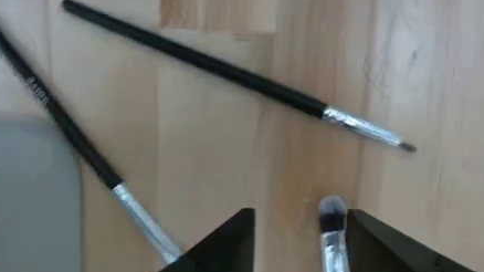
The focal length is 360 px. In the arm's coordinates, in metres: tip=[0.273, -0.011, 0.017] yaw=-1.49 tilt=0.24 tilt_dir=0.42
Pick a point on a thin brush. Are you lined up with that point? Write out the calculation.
Thin brush: at (332, 260)
Spot straight below the gripper: (302, 200)
Offset right in the image ≈ 0.012 m
Offset up in the image ≈ -0.024 m
Image right, in the arm's axes = (cos(yaw), sin(yaw)) = (cos(-1.49), sin(-1.49)) = (0.081, -0.997)
Image up, in the arm's axes = (-sin(yaw), cos(yaw)) = (0.997, 0.081)
Move = offset right × image right + offset up × image up = 0.012 × (0.081, -0.997) + (-0.024) × (0.997, 0.081) = (-0.023, -0.014) m
New position = tip + move = (0.273, -0.011) + (-0.023, -0.014) = (0.250, -0.025) m
Length of the move = √((-0.023)² + (-0.014)²) = 0.027 m
Lined up (within 0.02 m)? 0.027 ≥ 0.02, so no
